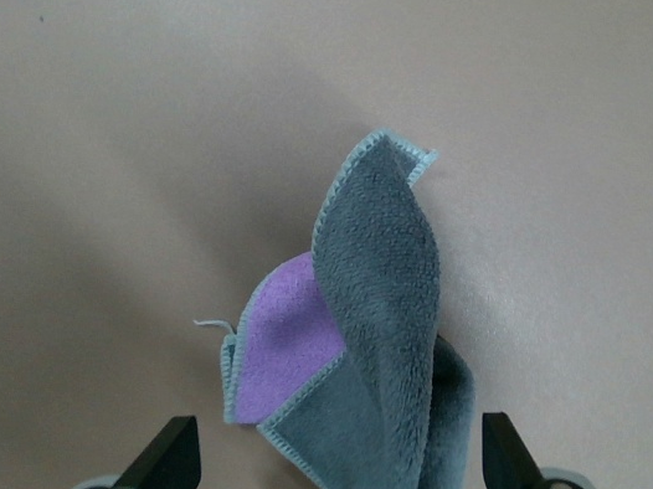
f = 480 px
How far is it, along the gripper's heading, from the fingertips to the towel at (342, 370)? 7.5 centimeters
